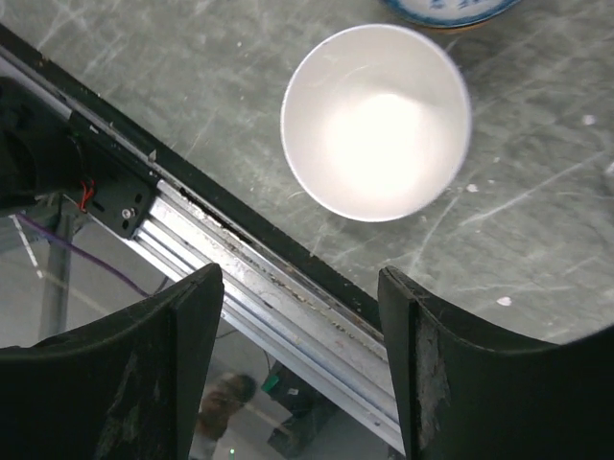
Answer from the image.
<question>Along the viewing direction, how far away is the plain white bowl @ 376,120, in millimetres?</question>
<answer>~273 millimetres</answer>
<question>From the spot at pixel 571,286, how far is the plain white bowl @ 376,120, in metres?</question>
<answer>~0.220 metres</answer>
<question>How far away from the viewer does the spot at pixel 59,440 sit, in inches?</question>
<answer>~2.2 inches</answer>
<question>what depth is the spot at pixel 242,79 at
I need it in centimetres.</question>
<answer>~33.2 centimetres</answer>
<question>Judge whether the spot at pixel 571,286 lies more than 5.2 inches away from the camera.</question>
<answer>Yep</answer>
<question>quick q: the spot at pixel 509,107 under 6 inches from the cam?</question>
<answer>Nope</answer>
